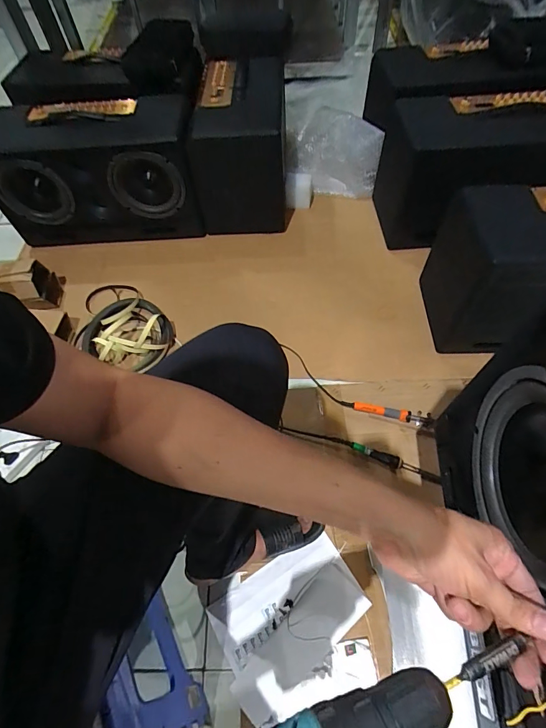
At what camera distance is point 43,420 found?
0.983 ft

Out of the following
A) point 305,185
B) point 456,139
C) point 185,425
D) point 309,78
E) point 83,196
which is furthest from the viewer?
point 309,78

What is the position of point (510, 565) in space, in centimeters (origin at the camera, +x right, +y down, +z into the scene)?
(18.6, 15.8, 29.8)

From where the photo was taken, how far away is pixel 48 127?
108.9 centimetres

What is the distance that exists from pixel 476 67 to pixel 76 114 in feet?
3.756

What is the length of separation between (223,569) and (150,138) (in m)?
1.035

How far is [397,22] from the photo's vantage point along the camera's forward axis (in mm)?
2110

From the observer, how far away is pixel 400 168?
105.3cm

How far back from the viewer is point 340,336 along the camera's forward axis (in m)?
1.082

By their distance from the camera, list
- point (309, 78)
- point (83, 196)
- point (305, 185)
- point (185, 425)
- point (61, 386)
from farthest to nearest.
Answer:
point (309, 78), point (305, 185), point (83, 196), point (185, 425), point (61, 386)

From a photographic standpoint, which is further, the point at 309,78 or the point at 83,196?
the point at 309,78

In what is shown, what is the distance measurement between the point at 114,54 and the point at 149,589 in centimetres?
154.3

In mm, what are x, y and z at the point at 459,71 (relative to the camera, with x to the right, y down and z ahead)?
(544, -853, 1105)

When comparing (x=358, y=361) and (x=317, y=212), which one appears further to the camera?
(x=317, y=212)

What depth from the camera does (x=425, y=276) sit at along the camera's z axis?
1.005m

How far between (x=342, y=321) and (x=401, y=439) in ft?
1.281

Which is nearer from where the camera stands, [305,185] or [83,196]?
[83,196]

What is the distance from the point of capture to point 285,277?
3.909ft

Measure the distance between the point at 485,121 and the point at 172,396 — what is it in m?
1.161

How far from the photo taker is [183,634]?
0.695 m

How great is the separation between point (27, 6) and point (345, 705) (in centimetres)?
206.7

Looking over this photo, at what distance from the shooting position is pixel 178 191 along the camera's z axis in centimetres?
114.1

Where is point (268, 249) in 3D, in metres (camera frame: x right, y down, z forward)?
(-0.016, -0.374, 1.235)
